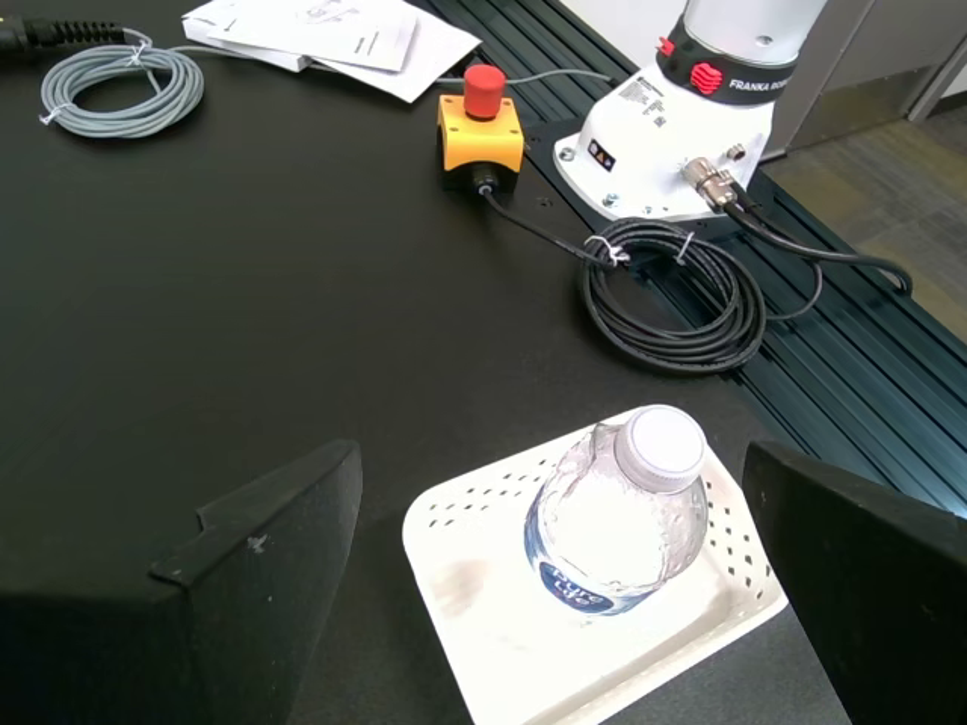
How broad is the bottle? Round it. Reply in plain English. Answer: The width of the bottle is 0.06 metres.
